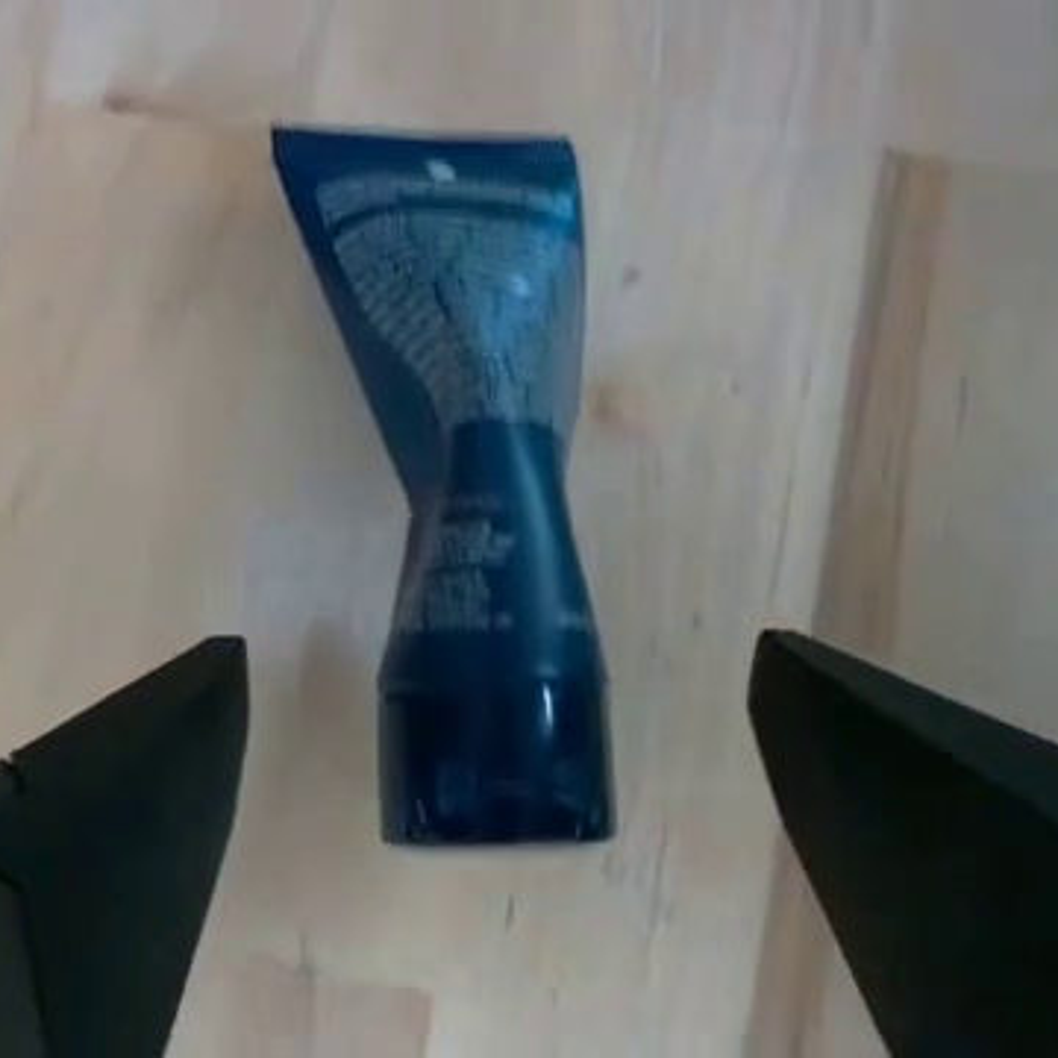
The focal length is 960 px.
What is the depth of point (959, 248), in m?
0.142
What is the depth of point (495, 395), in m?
0.115
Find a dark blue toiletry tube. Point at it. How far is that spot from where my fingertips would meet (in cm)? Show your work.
Where the fingertips would meet: pixel (519, 687), depth ≈ 10.9 cm
Dark blue toiletry tube: pixel (439, 218), depth ≈ 11.8 cm
Ahead = object depth − fingertip depth = 11.8 − 10.9 = 0.9 cm
Right of the fingertips ≈ -0.9 cm
Down from the fingertips ≈ -5.6 cm
Straight-line distance = √(ahead² + right² + down²) = √(0.9² + (-0.9)² + (-5.6)²) = 5.7 cm
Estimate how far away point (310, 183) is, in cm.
12.3
